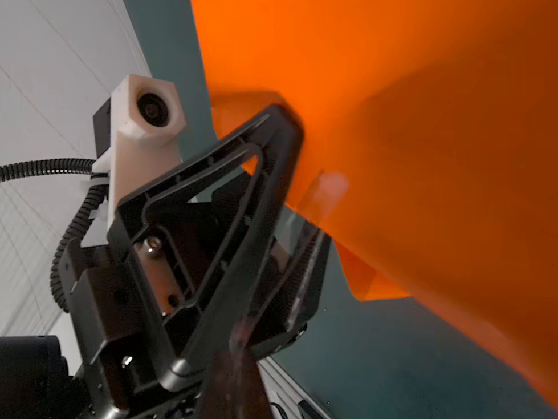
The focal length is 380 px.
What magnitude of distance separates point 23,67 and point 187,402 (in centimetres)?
60.4

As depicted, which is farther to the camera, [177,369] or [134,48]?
[134,48]

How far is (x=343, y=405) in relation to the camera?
1.387ft

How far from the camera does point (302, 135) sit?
0.380ft

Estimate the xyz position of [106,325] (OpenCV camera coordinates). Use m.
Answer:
(-0.059, 0.036, 0.129)

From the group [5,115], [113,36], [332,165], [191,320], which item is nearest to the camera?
[332,165]

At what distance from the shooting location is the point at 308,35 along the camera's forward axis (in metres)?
0.099

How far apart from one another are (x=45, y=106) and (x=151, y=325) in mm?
531

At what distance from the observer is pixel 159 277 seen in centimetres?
13.5

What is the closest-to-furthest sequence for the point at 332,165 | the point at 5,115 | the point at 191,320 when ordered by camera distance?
1. the point at 332,165
2. the point at 191,320
3. the point at 5,115

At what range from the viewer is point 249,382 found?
79 millimetres

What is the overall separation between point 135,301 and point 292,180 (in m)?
0.070

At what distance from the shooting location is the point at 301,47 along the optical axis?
0.338 feet

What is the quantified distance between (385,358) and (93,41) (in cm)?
56.0

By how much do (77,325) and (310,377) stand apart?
380 millimetres

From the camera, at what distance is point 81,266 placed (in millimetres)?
139

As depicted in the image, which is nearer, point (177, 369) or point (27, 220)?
point (177, 369)

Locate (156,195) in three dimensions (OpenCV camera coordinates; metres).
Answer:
(-0.046, -0.005, 0.137)

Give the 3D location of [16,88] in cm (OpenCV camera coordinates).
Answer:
(-39.0, -16.6, 50.1)

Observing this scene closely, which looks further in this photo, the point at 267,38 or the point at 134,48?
the point at 134,48

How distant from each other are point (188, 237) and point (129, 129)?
0.066 m

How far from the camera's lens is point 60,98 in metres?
0.533

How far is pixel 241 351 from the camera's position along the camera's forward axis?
0.285 feet
